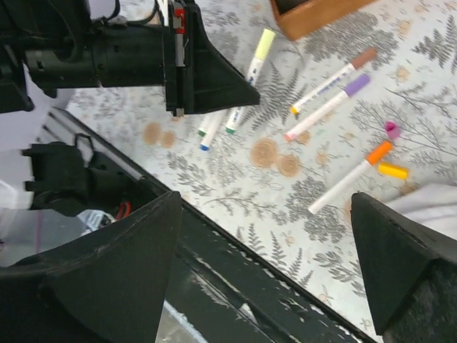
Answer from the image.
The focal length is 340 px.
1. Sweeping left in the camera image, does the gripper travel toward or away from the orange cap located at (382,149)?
Away from
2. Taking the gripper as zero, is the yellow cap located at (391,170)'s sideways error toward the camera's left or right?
Right
